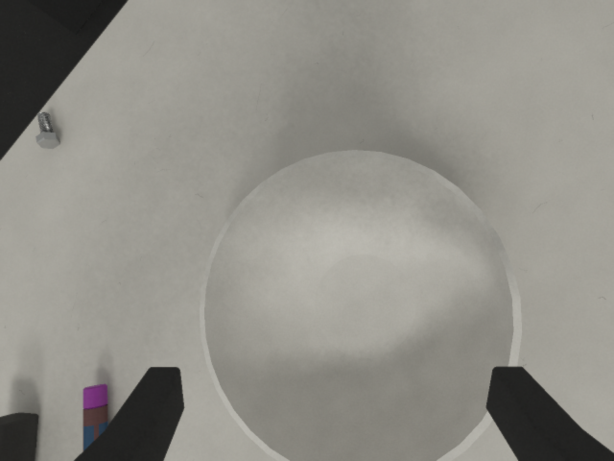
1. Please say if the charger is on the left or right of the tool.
left
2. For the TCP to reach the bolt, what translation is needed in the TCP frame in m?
left 0.231 m; up 0.057 m; forward 0.258 m
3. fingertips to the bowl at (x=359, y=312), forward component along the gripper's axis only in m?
0.112 m
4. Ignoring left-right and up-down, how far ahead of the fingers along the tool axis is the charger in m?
0.137 m
